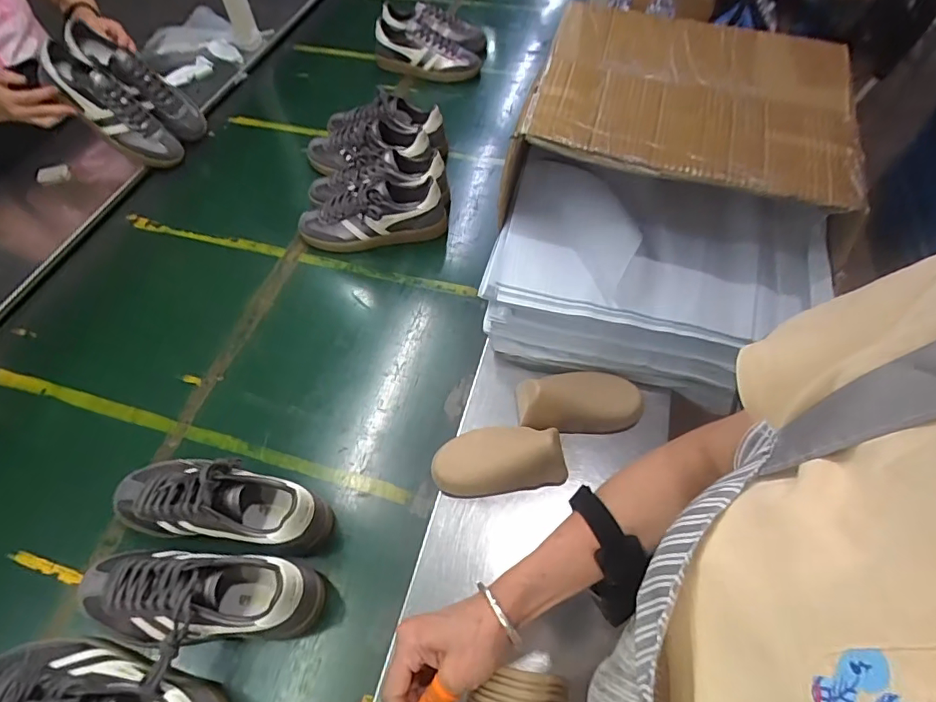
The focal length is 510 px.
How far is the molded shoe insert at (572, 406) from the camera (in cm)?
63.7
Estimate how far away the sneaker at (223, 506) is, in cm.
59.4
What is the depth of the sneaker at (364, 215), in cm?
88.1
